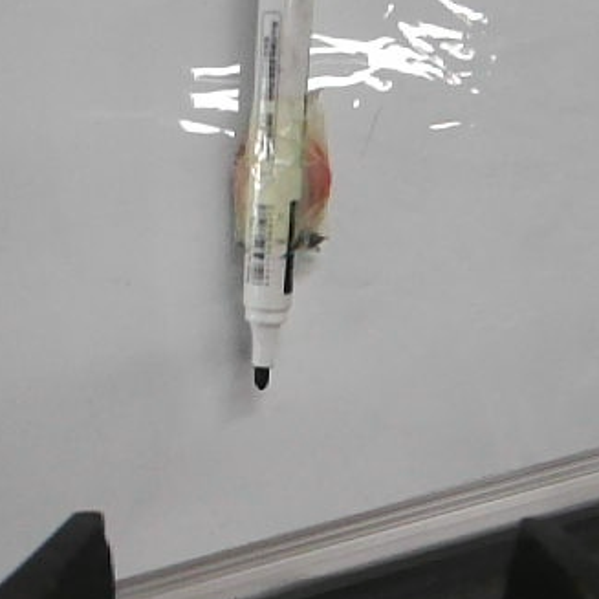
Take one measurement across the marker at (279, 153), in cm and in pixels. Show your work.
Physical size ≈ 1.6 cm
Edge pixels: (245, 152), (300, 155)
Size in the image = √((300 - 245)² + (155 - 152)²) = 55 px
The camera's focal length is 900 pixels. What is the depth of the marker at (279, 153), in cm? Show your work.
Depth = focal length × physical size / size in the image = 900 × 1.6 / 55 = 26.2 cm
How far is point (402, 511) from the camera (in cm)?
30.6
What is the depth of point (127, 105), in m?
0.265
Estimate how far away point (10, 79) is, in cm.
25.9
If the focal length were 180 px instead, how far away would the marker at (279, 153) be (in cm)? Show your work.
Depth = focal length × physical size / size in the image = 180 × 1.6 / 55 = 5.2 cm
